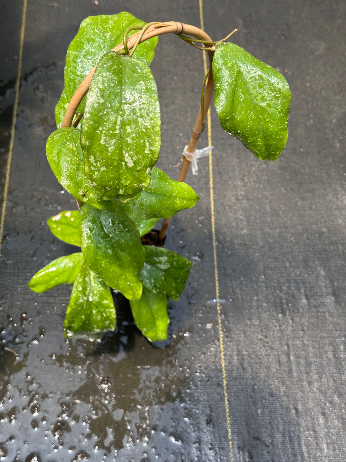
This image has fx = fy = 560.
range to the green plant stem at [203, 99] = 61 centimetres
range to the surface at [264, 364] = 85 centimetres
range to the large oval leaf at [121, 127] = 47 centimetres
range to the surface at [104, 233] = 60 centimetres
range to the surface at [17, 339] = 84 centimetres
